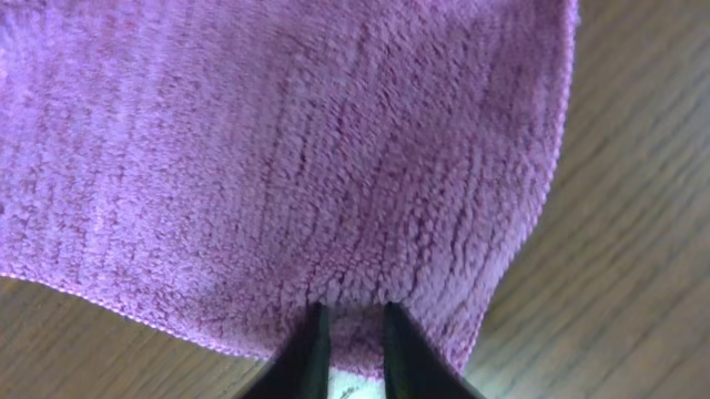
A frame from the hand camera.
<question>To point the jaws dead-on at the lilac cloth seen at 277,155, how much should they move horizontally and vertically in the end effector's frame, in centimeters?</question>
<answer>Adjust 2.0 cm left and 4.0 cm up.</answer>
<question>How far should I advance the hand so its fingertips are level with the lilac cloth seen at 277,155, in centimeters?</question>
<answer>Roughly 2.3 cm.</answer>
